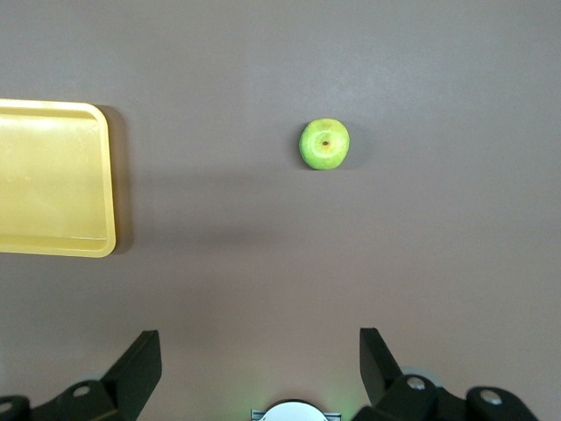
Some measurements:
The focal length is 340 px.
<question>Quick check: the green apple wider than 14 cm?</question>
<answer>no</answer>
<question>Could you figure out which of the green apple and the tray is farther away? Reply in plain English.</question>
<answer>Depth comparison of the green apple and the tray: the farther is the tray.</answer>
